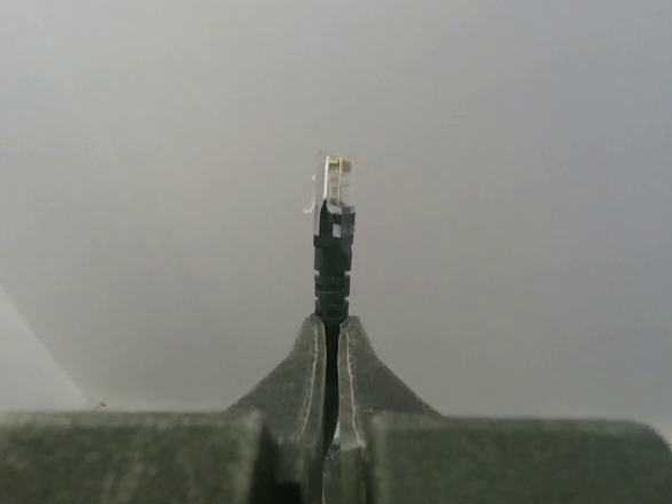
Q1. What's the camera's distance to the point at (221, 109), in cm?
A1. 50.0 cm.

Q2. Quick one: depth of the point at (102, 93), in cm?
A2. 52.9 cm.

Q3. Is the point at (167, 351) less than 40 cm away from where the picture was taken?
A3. No.

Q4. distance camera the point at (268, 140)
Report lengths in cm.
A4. 50.4 cm.

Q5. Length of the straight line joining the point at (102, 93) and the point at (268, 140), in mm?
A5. 189 mm.

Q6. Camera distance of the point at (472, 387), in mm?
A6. 630 mm.

